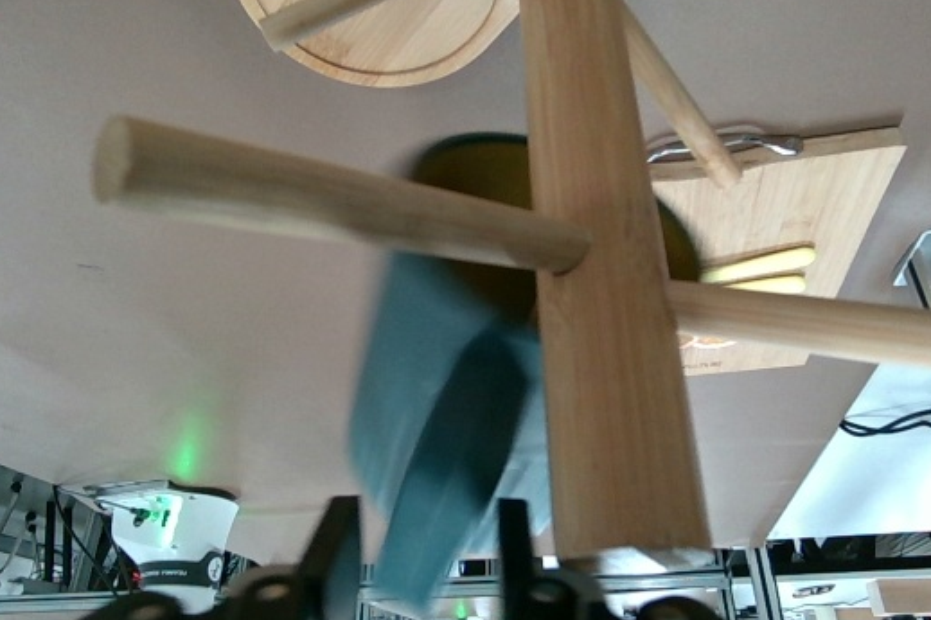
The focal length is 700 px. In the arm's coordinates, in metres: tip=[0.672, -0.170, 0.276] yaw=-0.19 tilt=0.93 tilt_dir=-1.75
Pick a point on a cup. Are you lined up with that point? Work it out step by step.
Cup: at (437, 434)
Where the gripper would land, going straight down: (425, 552)
Gap right in the picture ~ 0.004 m
Gap up in the picture ~ 0.028 m
Picture right, in the arm's axes = (cos(yaw), sin(yaw)) = (cos(-0.19), sin(-0.19)) = (0.982, -0.189)
Picture up, in the arm's axes = (-sin(yaw), cos(yaw)) = (0.189, 0.982)
Move = gap right * picture right + gap up * picture up = 0.004 * (0.982, -0.189) + 0.028 * (0.189, 0.982) = (0.009, 0.027) m
New position = tip + move = (0.672, -0.170) + (0.009, 0.027) = (0.681, -0.143) m
Length of the move = sqrt(0.009**2 + 0.027**2) = 0.028 m
Lined up (within 0.02 m)? 0.028 >= 0.02, so no
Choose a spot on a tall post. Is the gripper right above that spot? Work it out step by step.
Tall post: at (595, 221)
Where the gripper would land, going straight down: (425, 552)
Gap right in the picture ~ 0.035 m
Gap up in the picture ~ 0.073 m
Picture right, in the arm's axes = (cos(yaw), sin(yaw)) = (cos(-0.19), sin(-0.19)) = (0.982, -0.189)
Picture up, in the arm's axes = (-sin(yaw), cos(yaw)) = (0.189, 0.982)
Move = gap right * picture right + gap up * picture up = 0.035 * (0.982, -0.189) + 0.073 * (0.189, 0.982) = (0.048, 0.065) m
New position = tip + move = (0.672, -0.170) + (0.048, 0.065) = (0.720, -0.105) m
Length of the move = sqrt(0.048**2 + 0.065**2) = 0.081 m
Lined up (within 0.02 m)? 0.081 >= 0.02, so no
